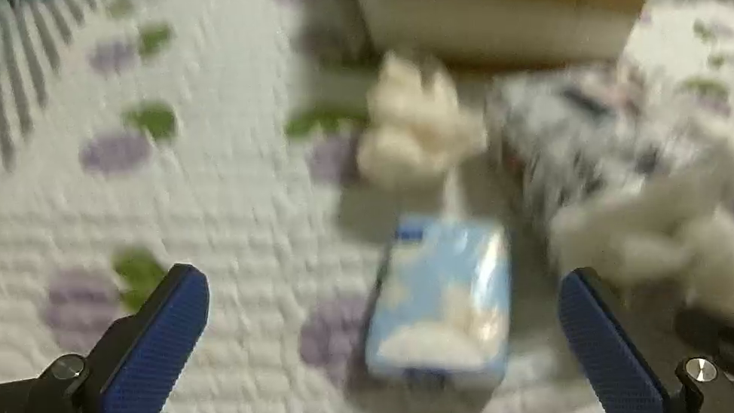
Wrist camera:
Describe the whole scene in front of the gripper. A gripper with two blue-padded fingers is held over a white quilted cloth printed with purple and green shapes. A light blue pack lies between the fingers, with crumpled whitish material and a black-and-white patterned pack behind it and to the right. A pale box-like object sits at the top edge, and the picture is blurry.
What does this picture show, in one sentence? A blurry view of a gripper reaching toward a light blue pack on a quilted floral cloth, with crumpled whitish material and other items nearby.
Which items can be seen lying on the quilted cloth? light blue pack, crumpled whitish tissues, patterned pack, box-like object
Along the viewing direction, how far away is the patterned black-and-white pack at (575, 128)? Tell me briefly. Roughly 19.1 cm from the viewpoint.
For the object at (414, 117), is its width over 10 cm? Nope.
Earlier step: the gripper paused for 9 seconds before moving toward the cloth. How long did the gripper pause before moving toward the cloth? 9 seconds
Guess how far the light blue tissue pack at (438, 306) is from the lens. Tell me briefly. Somewhere near 16.8 cm.
